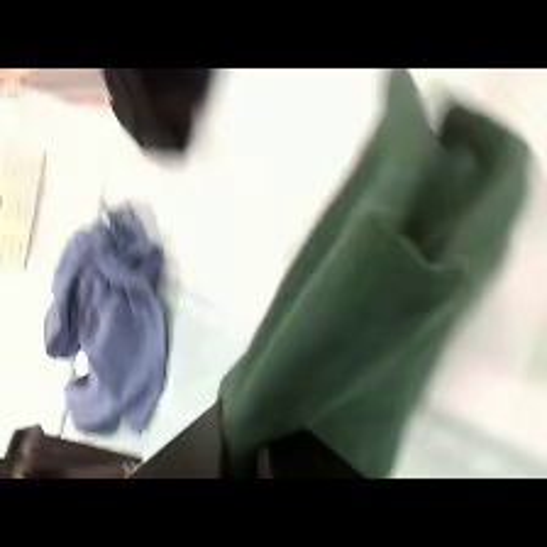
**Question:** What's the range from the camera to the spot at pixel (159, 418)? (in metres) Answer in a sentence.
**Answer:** The range from the camera to the spot at pixel (159, 418) is 0.684 metres.

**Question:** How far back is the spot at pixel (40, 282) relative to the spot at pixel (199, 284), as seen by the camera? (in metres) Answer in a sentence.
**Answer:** The spot at pixel (40, 282) is farther from the camera than the spot at pixel (199, 284) by 0.372 metres.

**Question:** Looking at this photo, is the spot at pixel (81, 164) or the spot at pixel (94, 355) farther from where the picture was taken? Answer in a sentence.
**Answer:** Of the two, the spot at pixel (81, 164) and the spot at pixel (94, 355), the farther is the spot at pixel (81, 164).

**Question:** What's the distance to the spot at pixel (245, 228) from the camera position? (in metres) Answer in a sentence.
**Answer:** The image puts the spot at pixel (245, 228) at a depth of 0.573 metres.

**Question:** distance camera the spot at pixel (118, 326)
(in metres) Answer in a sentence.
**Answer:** The distance between the lens and the spot at pixel (118, 326) is 0.718 metres.

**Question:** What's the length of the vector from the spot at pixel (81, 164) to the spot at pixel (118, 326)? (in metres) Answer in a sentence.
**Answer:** The 3D distance between the spot at pixel (81, 164) and the spot at pixel (118, 326) comes to 0.326 metres.

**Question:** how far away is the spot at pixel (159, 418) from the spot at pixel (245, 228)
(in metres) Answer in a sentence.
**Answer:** The direct distance between the spot at pixel (245, 228) and the spot at pixel (159, 418) works out to 0.265 metres.

